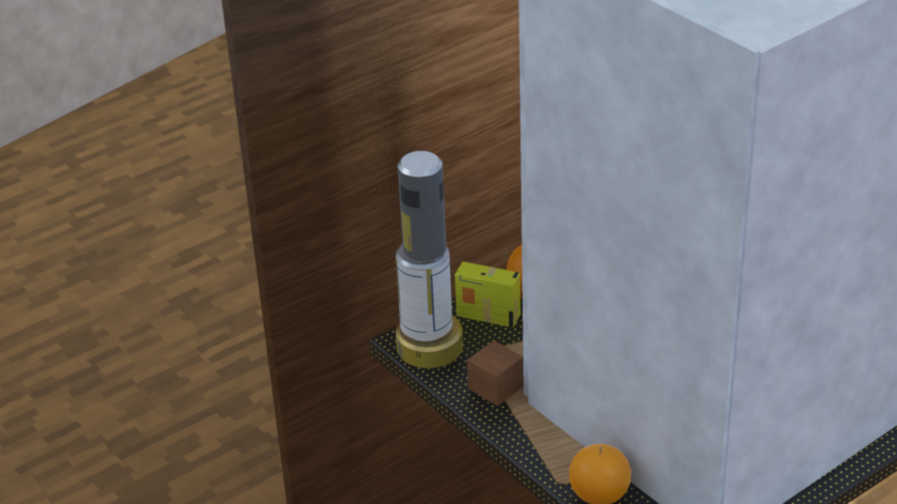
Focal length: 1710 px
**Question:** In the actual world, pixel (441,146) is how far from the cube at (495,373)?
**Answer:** 1.7 feet.

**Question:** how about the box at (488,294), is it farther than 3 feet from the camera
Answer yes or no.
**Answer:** Yes.

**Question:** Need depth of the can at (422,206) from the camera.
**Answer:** 6.7 feet.

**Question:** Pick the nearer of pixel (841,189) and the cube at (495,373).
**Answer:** Pixel (841,189).

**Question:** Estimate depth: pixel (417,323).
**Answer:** 7.0 feet.

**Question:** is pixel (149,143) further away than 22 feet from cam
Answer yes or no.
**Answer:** No.

